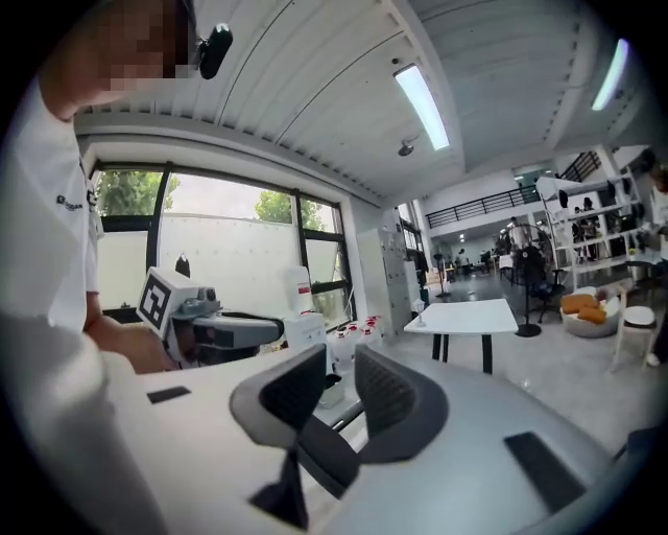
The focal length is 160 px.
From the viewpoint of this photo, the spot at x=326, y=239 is 252 cm away.
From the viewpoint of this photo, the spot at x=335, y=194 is 255 cm away.
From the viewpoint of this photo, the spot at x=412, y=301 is 292 cm away.
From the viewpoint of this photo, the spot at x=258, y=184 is 181 cm away.
